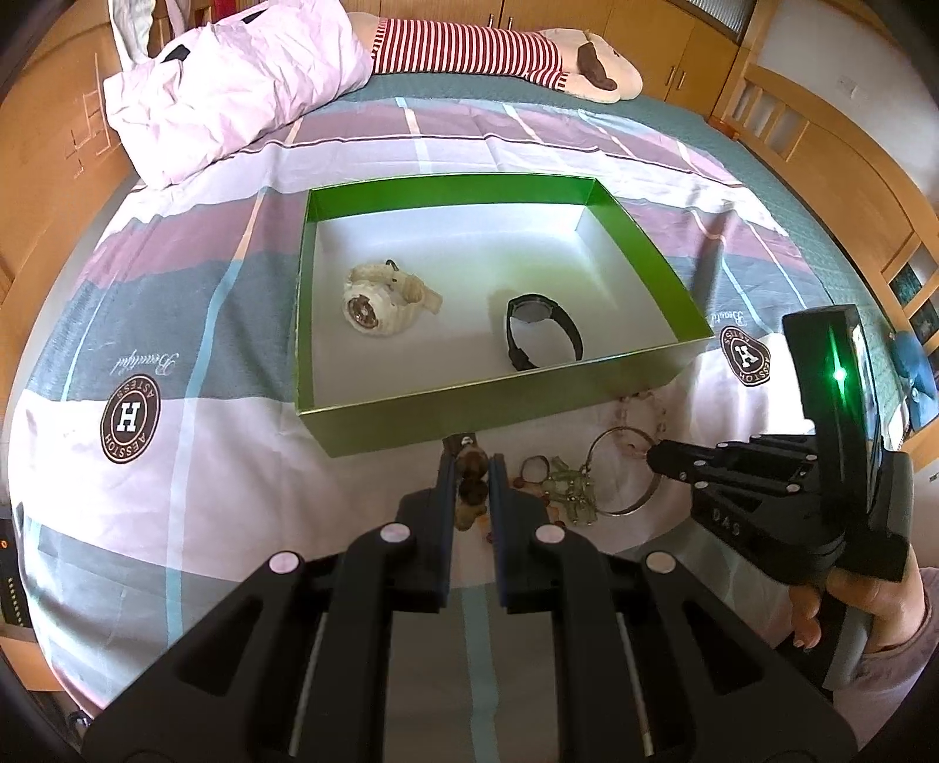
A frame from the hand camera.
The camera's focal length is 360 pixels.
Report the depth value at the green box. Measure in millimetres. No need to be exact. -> About 203 mm.
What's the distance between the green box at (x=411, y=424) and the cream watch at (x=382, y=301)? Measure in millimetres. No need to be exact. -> About 94 mm.
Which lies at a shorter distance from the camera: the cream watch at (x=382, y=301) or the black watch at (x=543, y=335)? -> The cream watch.
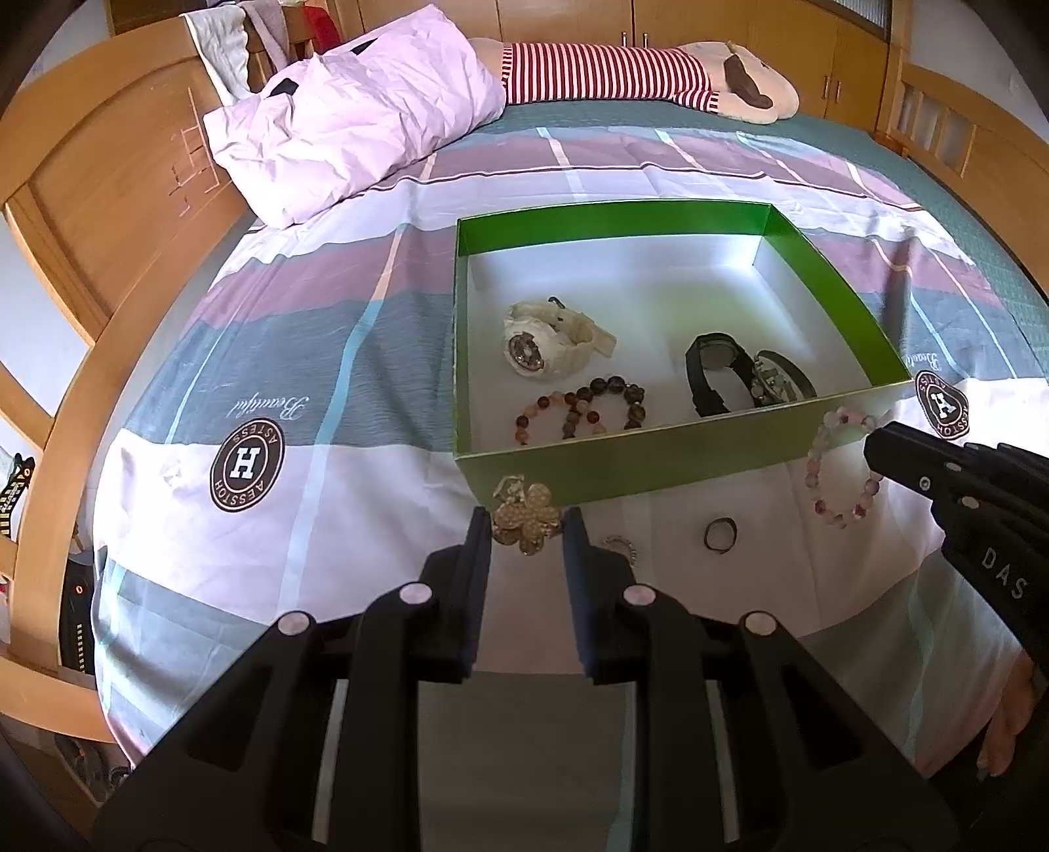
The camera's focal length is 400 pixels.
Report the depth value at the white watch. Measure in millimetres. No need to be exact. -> About 248 mm.
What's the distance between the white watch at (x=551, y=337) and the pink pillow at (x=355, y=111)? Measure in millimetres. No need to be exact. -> About 534 mm.
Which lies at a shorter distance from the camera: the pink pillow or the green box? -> The green box.
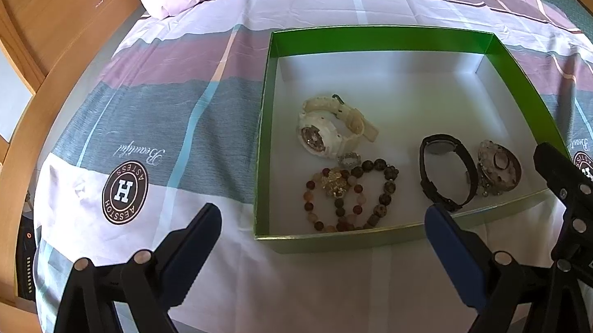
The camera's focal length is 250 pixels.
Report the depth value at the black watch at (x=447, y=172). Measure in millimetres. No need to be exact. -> About 227 mm.
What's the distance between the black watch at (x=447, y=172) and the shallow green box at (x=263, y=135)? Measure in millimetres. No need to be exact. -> About 177 mm.
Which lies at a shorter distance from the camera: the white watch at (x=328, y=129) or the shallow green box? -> The shallow green box.
